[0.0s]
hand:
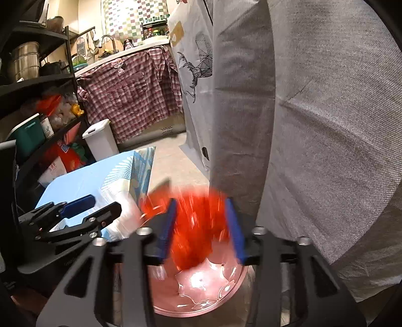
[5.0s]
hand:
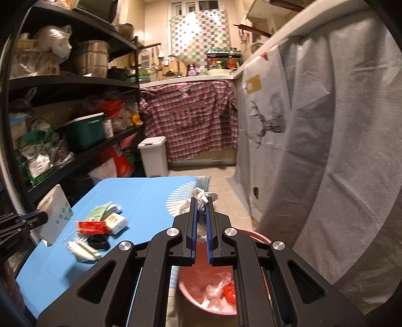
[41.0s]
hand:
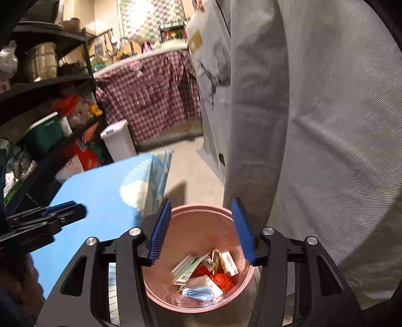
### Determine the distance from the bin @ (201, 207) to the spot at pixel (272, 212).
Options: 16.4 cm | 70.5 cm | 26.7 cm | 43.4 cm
16.4 cm

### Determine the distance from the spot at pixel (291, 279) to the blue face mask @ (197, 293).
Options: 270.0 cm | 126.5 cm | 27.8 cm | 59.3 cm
27.8 cm

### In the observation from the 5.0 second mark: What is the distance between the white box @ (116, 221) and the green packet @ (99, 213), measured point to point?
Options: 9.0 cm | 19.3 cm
9.0 cm

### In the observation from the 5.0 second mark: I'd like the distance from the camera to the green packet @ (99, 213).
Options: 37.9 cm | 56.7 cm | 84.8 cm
37.9 cm

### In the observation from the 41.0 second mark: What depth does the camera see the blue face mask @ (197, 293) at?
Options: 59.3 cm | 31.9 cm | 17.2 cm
31.9 cm

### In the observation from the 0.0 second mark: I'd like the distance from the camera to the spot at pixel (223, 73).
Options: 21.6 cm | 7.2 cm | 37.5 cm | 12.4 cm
21.6 cm

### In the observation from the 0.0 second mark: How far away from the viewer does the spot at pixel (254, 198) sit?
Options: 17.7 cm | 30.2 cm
30.2 cm

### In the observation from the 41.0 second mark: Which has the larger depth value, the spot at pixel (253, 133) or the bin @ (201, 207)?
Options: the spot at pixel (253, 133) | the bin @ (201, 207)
the bin @ (201, 207)

